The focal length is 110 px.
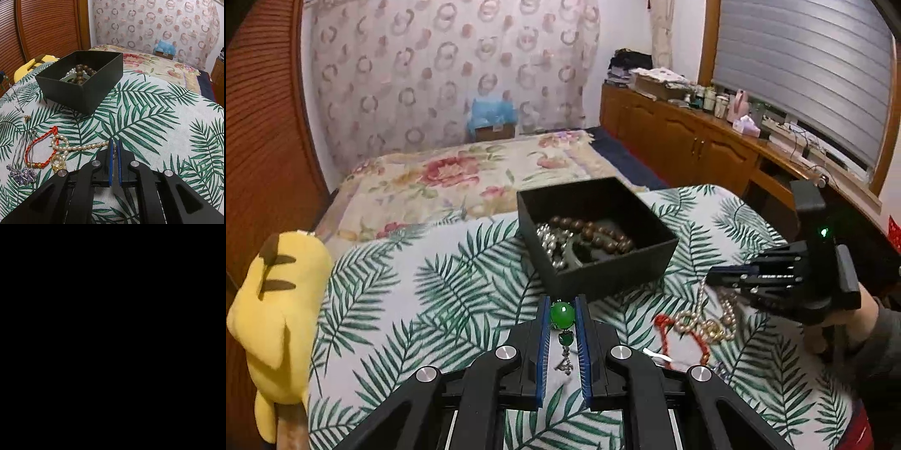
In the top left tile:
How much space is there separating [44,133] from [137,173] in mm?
147

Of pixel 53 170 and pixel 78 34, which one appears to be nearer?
pixel 53 170

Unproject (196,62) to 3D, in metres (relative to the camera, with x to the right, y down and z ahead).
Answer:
(1.455, -0.888, 1.293)

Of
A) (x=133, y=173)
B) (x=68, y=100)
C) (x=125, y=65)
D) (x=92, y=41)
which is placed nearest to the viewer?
(x=133, y=173)

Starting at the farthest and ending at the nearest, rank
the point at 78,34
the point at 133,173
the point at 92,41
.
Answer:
1. the point at 92,41
2. the point at 78,34
3. the point at 133,173

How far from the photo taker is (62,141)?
0.136 meters

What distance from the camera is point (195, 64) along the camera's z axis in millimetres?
1334

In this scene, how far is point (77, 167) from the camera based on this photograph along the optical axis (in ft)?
0.368

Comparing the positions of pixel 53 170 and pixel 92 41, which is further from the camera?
pixel 92 41

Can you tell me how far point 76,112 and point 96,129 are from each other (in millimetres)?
47

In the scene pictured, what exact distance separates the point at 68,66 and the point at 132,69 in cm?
70.4

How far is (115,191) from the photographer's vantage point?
9.2 centimetres

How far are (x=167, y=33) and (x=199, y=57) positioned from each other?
688 mm

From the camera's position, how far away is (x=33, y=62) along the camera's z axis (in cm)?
52.4

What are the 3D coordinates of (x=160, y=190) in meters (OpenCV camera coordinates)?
(0.035, 0.057, 0.058)

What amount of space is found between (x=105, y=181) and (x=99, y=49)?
1365 millimetres

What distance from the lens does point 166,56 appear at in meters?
1.392

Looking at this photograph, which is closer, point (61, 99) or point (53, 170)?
point (53, 170)

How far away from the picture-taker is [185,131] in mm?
134

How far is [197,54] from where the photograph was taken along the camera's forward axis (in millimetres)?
1200

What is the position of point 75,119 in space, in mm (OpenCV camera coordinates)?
(-55, 12, 160)

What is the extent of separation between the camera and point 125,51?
1.167 m

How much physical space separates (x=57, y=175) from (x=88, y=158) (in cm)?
6.2
